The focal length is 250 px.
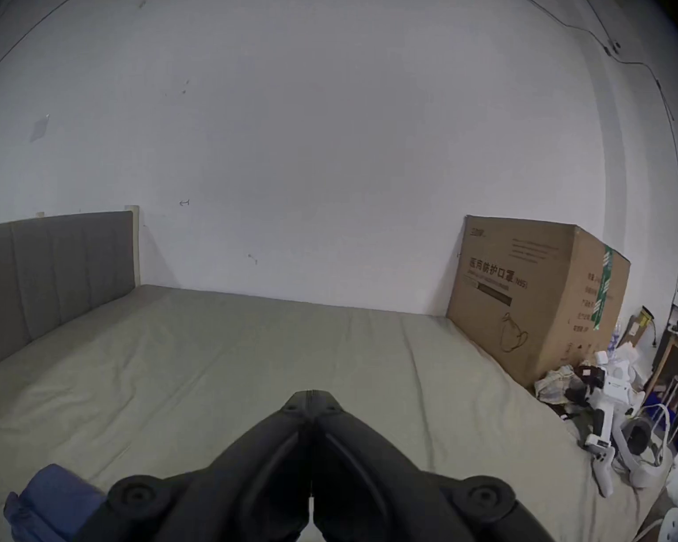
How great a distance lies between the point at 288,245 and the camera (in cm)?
101.2

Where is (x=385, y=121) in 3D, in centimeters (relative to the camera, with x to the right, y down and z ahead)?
(20.7, -63.0, 93.7)

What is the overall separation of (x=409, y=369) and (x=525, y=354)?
0.39m

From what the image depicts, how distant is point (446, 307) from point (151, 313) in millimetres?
1250

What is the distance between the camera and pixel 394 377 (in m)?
0.58

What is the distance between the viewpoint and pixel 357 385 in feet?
1.74

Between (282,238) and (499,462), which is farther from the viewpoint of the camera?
(282,238)

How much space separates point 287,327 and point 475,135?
1.17 meters

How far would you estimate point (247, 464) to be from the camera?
5.5 cm

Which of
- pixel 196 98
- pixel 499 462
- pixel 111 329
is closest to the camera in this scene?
pixel 499 462

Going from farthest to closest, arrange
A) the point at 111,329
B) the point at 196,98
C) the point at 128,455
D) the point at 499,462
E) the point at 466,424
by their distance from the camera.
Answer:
the point at 196,98, the point at 111,329, the point at 466,424, the point at 499,462, the point at 128,455

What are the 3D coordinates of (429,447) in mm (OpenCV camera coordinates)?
(172, 310, 359)

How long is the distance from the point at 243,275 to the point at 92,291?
633 mm

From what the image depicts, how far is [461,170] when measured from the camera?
1009mm

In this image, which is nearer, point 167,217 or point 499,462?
point 499,462

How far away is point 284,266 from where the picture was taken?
1.03m

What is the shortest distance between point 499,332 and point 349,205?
748 millimetres

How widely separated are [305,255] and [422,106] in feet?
2.79

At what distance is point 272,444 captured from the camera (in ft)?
0.22

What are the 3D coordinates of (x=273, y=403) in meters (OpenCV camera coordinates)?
(-0.122, 0.254, 0.425)

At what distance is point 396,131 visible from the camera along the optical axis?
951mm

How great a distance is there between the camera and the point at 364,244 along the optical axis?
1043 millimetres
